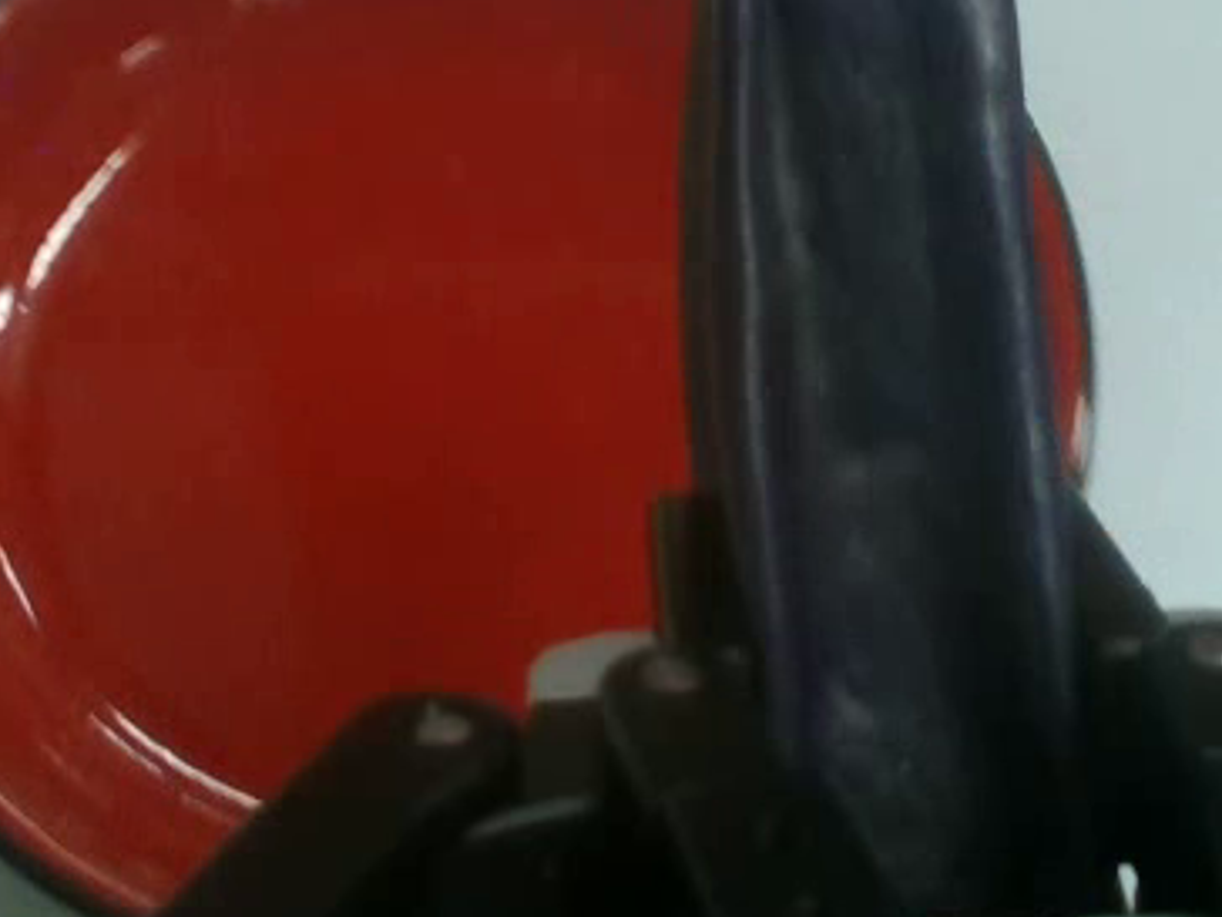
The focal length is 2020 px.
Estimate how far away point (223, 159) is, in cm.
43.6
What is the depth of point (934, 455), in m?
0.157
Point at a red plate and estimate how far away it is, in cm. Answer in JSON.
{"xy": [246, 404], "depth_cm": 41.5}
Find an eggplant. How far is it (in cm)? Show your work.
Location: (867, 354)
Opposite edges: (681, 201), (1027, 180)
Apparent size = √((1027 − 681)² + (201 − 180)²) = 347 px
Actual size ≈ 2.9 cm
Depth = focal length × actual size ÷ apparent size = 2020 × 2.9 ÷ 347 = 16.9 cm
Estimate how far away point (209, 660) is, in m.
0.394
